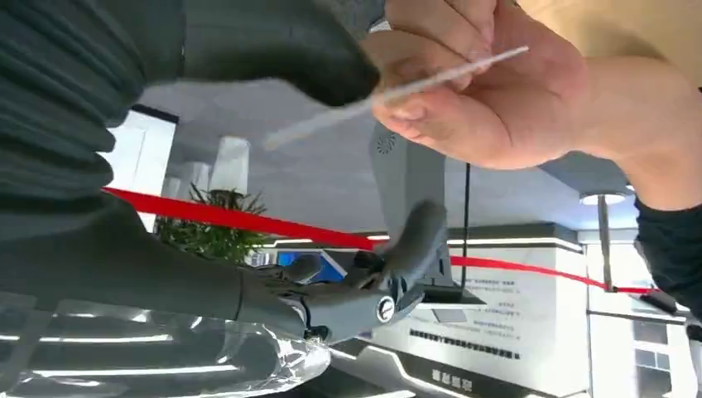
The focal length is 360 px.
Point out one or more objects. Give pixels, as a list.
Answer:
- thin white plastic card (398,94)

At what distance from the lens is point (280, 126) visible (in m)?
2.446

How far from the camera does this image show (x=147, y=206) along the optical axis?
921mm

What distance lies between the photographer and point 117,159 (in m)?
2.320

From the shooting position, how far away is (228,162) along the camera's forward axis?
267.7 centimetres

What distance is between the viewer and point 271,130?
8.313ft
